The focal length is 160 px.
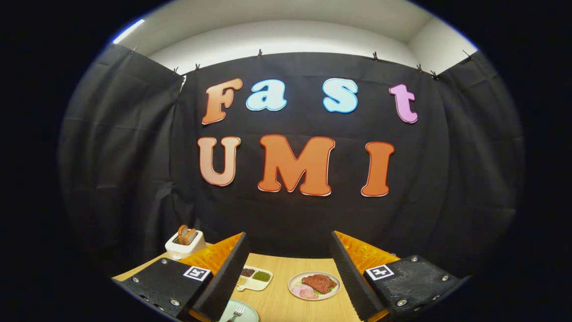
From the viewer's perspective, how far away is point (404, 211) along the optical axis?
661 millimetres

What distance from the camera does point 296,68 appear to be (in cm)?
81.2

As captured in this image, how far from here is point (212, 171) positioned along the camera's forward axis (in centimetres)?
89.8

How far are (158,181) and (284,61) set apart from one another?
126.7 centimetres

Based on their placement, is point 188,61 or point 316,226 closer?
point 316,226

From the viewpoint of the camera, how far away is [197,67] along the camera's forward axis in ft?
3.352

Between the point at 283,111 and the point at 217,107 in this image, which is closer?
the point at 283,111

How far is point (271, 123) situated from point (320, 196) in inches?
19.27

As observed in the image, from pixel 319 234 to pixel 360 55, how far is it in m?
1.284

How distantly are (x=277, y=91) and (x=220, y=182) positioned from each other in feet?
2.212

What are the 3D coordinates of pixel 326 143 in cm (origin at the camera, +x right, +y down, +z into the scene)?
(19.3, -9.8, 74.9)

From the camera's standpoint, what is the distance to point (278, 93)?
0.823 m

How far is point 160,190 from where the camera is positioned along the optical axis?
0.896 m

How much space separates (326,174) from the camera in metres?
0.749

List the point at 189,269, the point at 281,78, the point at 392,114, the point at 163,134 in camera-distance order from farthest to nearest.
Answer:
the point at 163,134 → the point at 281,78 → the point at 392,114 → the point at 189,269

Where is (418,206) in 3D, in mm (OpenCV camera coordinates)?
(737, 282, 640)

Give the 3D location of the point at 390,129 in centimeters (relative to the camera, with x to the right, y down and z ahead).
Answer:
(53.1, -19.2, 69.0)

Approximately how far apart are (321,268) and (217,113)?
44.32 inches

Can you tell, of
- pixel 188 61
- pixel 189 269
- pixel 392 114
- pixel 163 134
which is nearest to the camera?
pixel 189 269

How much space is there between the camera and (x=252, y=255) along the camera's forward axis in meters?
0.686

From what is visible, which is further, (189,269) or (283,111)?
(283,111)

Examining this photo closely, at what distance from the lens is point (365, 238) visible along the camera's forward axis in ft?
2.285

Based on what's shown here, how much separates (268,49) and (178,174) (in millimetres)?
1221
